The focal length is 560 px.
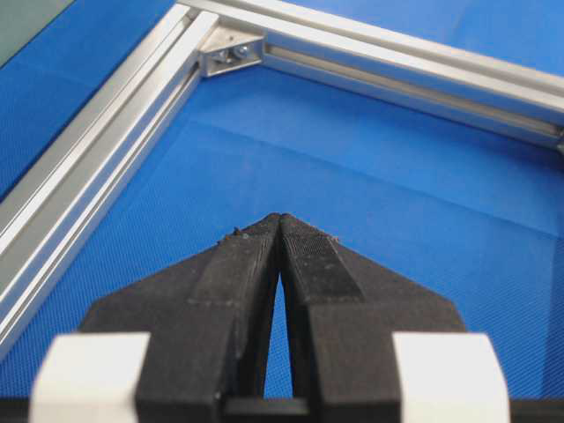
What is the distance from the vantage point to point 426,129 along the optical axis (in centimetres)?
32.2

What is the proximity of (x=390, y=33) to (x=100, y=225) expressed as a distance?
0.636 feet

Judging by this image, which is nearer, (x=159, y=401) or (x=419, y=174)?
(x=159, y=401)

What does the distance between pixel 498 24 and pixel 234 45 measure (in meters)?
0.196

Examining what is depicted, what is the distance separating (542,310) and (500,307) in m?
0.020

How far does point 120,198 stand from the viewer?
279 mm

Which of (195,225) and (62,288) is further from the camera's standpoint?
(195,225)

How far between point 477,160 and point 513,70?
53 mm

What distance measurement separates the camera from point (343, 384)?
0.201 ft

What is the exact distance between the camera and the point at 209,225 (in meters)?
0.273

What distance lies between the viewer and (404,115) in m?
0.327

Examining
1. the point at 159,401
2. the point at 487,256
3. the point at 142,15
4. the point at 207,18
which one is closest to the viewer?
the point at 159,401

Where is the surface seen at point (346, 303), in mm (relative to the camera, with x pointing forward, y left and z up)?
(78, -10, -13)

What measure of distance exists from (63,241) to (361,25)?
0.203m

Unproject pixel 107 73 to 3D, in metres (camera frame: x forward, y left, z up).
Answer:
(0.335, 0.098, 0.080)

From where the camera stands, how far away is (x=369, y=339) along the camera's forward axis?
2.66 inches

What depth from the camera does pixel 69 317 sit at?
9.44 inches

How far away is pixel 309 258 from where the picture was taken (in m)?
0.104

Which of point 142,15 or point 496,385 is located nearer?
point 496,385

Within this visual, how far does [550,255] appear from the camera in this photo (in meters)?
0.274

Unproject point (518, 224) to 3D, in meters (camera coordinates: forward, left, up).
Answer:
(0.284, -0.125, -0.009)

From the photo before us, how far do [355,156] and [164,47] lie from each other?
0.410 feet

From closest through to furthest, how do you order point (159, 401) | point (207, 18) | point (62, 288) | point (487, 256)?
point (159, 401) < point (62, 288) < point (487, 256) < point (207, 18)
